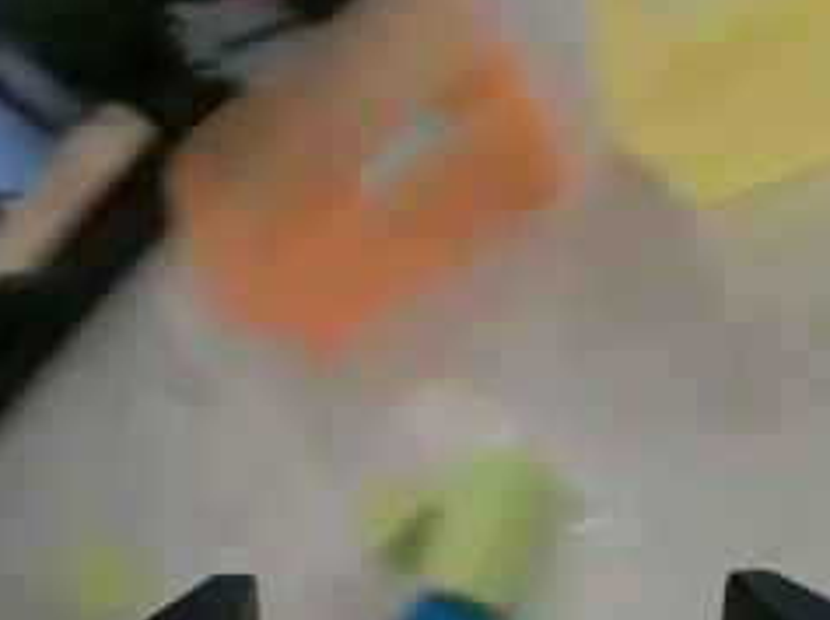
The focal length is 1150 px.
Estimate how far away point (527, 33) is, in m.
0.598
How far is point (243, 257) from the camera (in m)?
0.608
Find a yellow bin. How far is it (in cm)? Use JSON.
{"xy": [761, 64], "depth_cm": 41.4}
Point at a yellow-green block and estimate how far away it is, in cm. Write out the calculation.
Location: (481, 558)
Edges: (471, 604), (517, 453)
Size in pixels = √((517 − 471)² + (604 − 453)²) = 158 px
Actual size ≈ 6.2 cm
Depth = focal length × actual size / size in pixels = 1150 × 6.2 / 158 = 45.1 cm
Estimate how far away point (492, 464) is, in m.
0.458
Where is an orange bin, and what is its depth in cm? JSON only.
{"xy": [422, 155], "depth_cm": 50.1}
